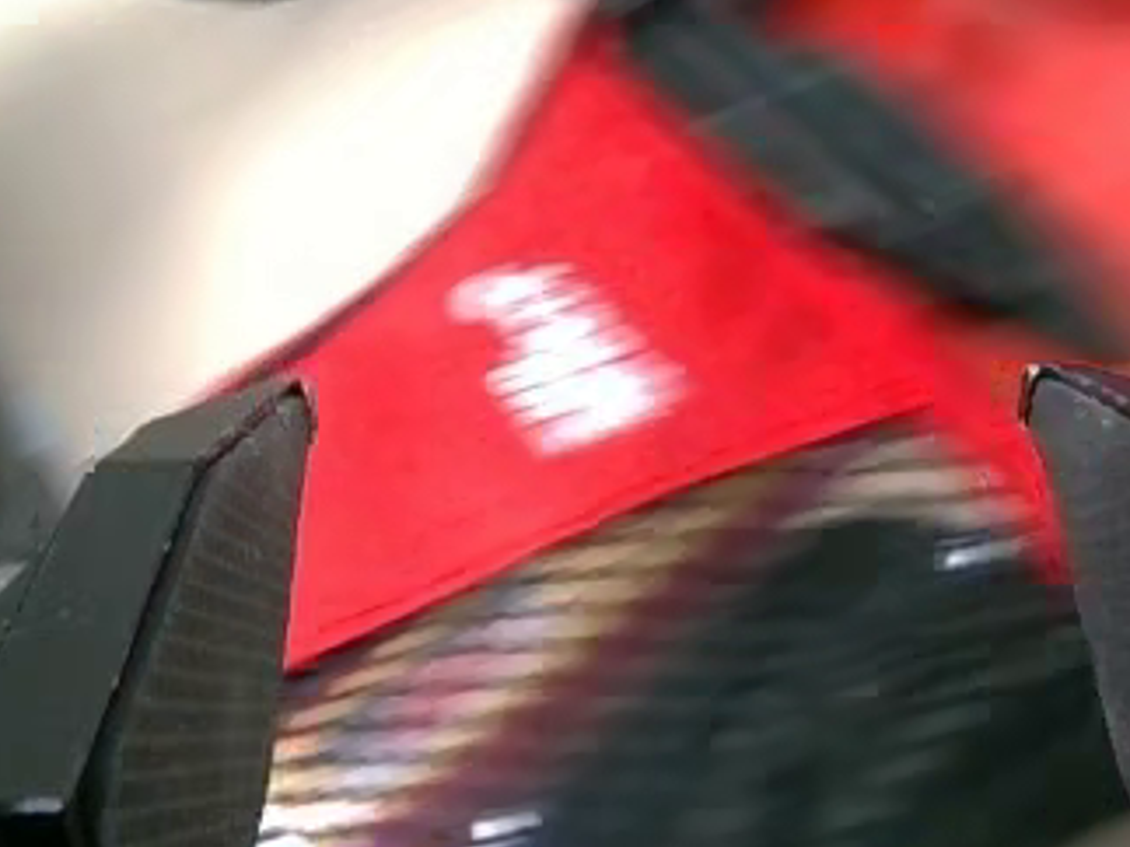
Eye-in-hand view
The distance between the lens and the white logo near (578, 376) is 20 cm.
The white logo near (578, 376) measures 2 cm across.
